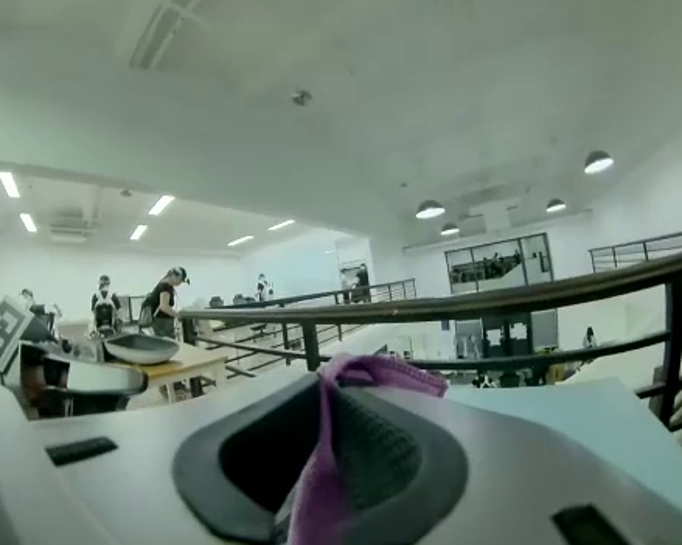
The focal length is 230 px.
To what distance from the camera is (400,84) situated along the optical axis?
2461mm

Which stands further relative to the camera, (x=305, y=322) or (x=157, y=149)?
(x=157, y=149)

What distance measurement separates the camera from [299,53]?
6.297ft

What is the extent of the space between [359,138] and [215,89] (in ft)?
7.415

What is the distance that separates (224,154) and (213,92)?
85.4 centimetres

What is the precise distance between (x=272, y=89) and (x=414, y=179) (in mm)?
3365

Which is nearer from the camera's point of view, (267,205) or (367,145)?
(267,205)

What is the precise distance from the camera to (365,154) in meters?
3.854

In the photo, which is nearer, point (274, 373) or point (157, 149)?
point (274, 373)

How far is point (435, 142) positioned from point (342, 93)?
1924 mm

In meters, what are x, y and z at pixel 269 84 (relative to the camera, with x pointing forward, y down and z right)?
(2.270, -2.281, -0.840)

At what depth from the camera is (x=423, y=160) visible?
4.082 metres

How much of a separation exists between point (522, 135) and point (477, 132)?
955mm

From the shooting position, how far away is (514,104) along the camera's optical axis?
2.625 meters

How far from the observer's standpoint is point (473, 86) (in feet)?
7.948

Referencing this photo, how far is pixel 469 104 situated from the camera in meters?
2.754

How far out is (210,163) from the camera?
2352 mm

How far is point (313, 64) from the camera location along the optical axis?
208.1 cm

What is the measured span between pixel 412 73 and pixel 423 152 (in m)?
1.712

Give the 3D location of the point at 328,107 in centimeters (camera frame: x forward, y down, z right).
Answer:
(277.3, -224.7, -14.3)

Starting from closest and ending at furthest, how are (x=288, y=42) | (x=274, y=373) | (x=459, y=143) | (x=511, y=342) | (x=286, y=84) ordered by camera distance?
(x=274, y=373)
(x=288, y=42)
(x=286, y=84)
(x=459, y=143)
(x=511, y=342)

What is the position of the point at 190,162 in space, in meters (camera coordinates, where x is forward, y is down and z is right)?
(2.156, -1.227, -1.677)

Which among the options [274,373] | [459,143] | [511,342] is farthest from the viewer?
[511,342]
